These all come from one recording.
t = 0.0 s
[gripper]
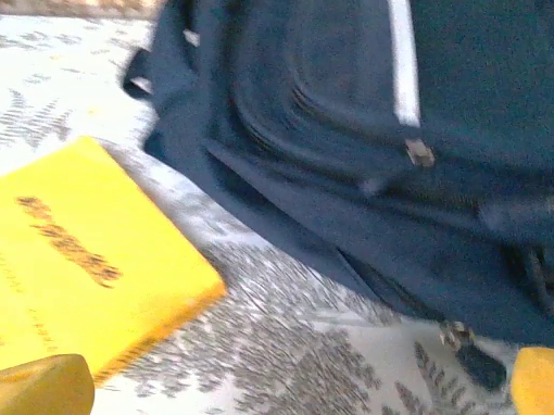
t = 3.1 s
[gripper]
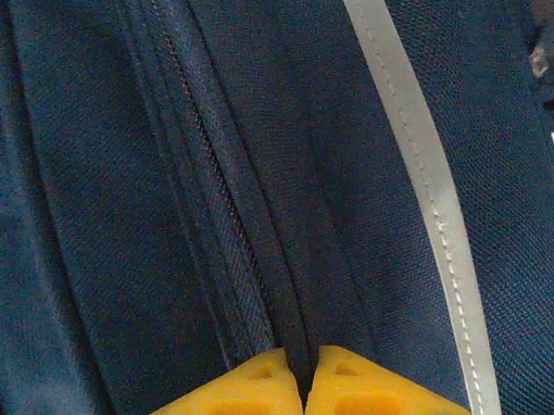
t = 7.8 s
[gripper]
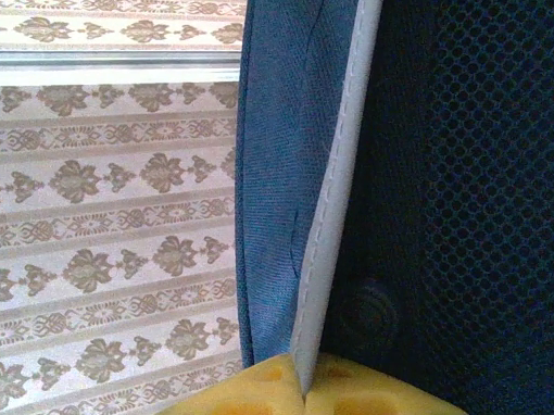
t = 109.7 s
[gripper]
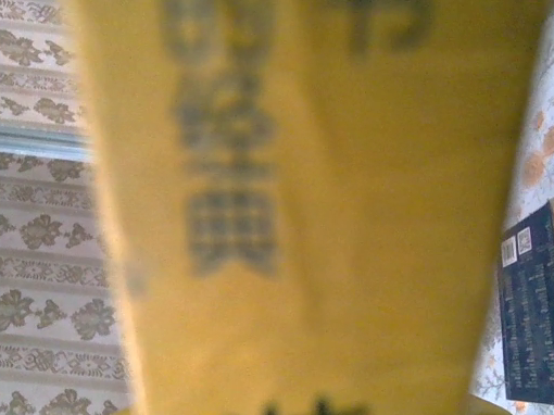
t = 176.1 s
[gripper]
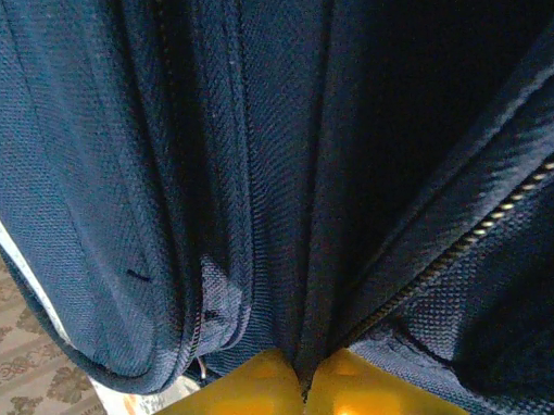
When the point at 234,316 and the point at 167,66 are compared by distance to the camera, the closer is the point at 167,66.
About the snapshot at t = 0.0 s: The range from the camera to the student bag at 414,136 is eighteen centimetres.
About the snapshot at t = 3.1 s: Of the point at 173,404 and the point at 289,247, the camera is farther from the point at 289,247.
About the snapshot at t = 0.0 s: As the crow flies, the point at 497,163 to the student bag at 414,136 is four centimetres.
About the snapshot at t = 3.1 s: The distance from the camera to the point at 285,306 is nine centimetres.
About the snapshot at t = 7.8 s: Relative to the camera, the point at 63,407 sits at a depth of sixty-five centimetres.
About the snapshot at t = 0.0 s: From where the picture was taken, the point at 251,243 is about twenty-three centimetres away.
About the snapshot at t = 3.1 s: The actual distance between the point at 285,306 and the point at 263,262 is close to one centimetre.
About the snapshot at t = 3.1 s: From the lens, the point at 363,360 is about eight centimetres away.
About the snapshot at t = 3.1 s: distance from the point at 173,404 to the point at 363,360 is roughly four centimetres
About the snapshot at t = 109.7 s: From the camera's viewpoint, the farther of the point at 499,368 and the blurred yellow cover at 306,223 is the point at 499,368.
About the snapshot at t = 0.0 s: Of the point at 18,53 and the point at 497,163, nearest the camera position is the point at 497,163.
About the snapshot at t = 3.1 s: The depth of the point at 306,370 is eight centimetres.
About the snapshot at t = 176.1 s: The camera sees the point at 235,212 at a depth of eight centimetres.
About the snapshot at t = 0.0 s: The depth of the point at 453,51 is twenty-two centimetres.
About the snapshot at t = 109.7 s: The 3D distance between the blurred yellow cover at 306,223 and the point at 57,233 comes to eighty-two centimetres.
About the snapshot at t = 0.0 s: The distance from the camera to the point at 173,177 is twenty-seven centimetres.
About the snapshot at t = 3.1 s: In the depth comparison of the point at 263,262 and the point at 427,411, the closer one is the point at 427,411.
